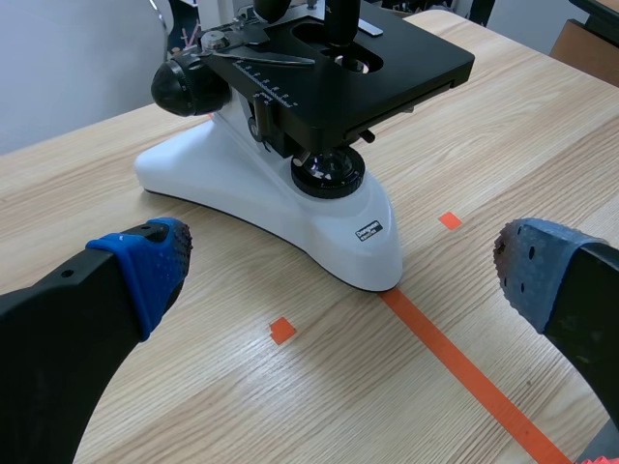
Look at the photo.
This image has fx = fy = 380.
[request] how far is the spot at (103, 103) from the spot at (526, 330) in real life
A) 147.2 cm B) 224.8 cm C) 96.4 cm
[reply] A) 147.2 cm
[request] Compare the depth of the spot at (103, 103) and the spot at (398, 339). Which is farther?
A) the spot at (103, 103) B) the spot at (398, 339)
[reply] A) the spot at (103, 103)
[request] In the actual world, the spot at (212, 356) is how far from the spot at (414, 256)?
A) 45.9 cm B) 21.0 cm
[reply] B) 21.0 cm
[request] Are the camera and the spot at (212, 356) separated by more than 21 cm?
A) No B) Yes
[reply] B) Yes
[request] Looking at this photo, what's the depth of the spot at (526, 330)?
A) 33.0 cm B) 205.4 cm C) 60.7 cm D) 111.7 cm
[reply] A) 33.0 cm
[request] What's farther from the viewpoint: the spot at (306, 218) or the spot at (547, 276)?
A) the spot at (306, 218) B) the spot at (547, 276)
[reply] A) the spot at (306, 218)
